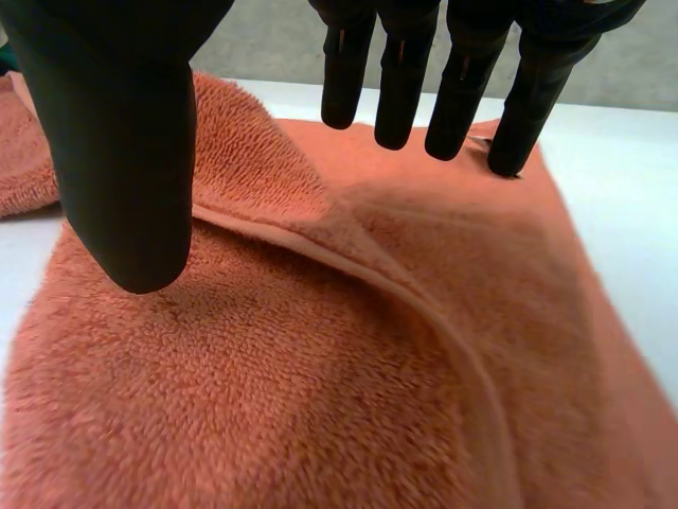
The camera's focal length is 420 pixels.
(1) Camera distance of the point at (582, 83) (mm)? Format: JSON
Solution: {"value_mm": 472}
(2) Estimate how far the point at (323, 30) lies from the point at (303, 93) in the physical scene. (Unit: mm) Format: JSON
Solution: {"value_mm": 93}
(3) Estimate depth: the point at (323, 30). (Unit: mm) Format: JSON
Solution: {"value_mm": 563}
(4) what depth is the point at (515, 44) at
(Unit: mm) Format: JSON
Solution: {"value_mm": 478}
